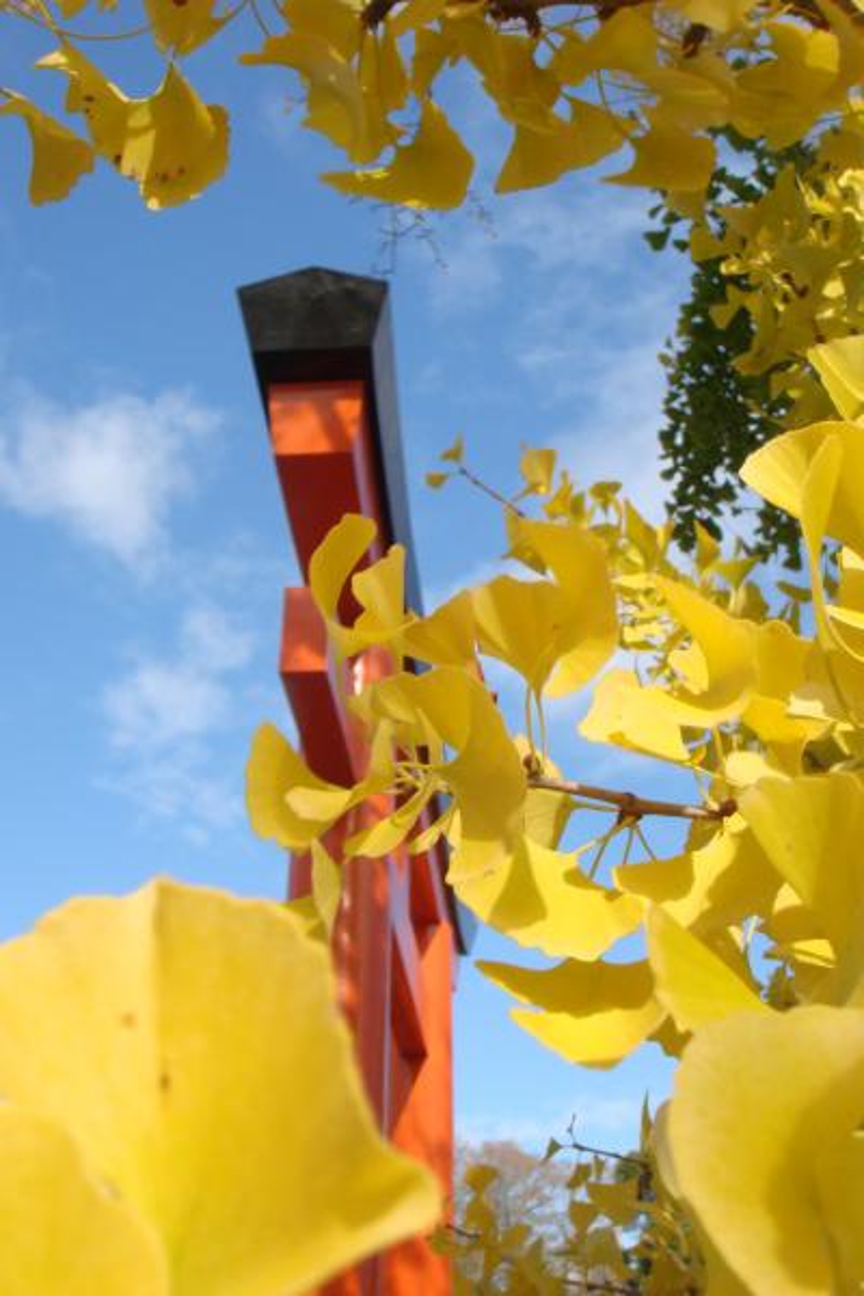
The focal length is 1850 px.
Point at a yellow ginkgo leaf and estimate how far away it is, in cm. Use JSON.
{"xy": [471, 761], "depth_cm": 53.8}
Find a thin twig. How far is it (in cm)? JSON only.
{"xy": [633, 802], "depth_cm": 59.4}
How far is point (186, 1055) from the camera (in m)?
0.421
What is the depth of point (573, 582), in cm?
55.2
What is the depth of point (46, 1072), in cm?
42.1
